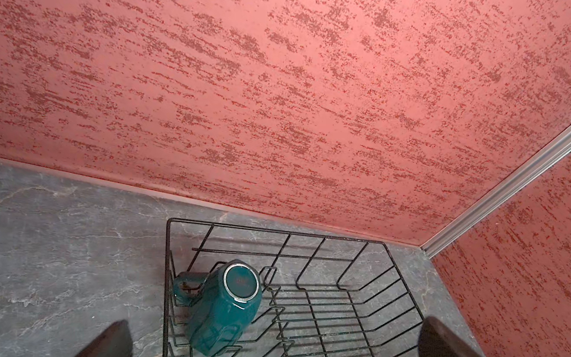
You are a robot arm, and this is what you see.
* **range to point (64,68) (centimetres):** 39.4
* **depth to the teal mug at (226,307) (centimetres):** 34.6
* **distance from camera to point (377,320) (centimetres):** 65.0
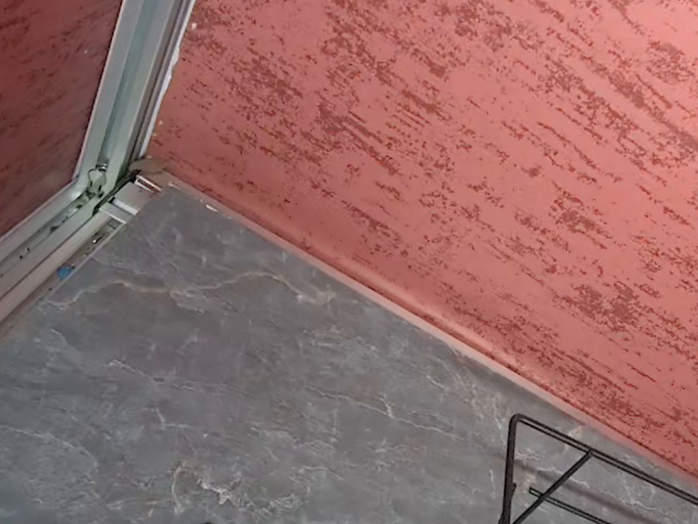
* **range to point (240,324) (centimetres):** 52.5
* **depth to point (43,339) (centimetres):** 46.4
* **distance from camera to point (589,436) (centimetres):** 59.0
